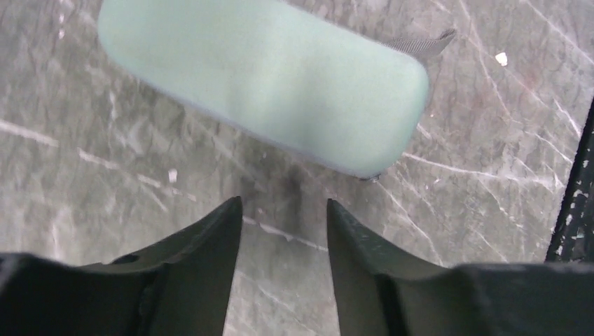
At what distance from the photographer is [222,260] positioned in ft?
0.359

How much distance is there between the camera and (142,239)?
0.191 m

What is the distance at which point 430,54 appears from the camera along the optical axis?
21.4cm

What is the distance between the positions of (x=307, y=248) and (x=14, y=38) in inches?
9.32

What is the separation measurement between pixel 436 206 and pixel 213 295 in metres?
0.162

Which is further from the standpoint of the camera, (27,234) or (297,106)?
(27,234)

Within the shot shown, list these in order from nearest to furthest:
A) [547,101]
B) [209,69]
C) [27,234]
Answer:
1. [209,69]
2. [27,234]
3. [547,101]

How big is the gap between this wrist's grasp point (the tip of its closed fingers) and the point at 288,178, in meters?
0.052

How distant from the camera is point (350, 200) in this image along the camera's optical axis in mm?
201

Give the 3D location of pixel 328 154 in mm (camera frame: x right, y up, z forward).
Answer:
(16, 8, 150)

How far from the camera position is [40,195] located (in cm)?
19.0

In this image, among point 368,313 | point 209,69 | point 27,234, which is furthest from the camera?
point 27,234

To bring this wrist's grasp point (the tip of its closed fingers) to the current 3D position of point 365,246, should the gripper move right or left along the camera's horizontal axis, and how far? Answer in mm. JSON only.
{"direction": "right", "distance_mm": 26}

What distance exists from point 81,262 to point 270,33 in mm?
179

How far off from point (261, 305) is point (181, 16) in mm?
172

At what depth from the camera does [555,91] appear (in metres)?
0.217

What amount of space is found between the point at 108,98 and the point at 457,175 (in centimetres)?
24.1

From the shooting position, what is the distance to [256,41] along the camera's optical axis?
148 mm

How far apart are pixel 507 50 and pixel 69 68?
0.305 m

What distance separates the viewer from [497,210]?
8.14 inches

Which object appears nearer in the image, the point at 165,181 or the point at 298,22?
the point at 298,22

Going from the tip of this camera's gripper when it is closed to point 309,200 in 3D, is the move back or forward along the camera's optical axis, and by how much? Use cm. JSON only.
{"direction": "forward", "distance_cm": 5.0}

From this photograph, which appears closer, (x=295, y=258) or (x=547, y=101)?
(x=295, y=258)

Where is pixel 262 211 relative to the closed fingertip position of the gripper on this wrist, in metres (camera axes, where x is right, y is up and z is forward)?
(-0.016, -0.010, 0.048)

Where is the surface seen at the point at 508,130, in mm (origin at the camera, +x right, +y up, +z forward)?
(151, 28, 212)

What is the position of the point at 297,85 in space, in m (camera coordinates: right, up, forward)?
(0.001, 0.042, 0.149)

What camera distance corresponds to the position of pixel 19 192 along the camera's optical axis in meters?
0.189
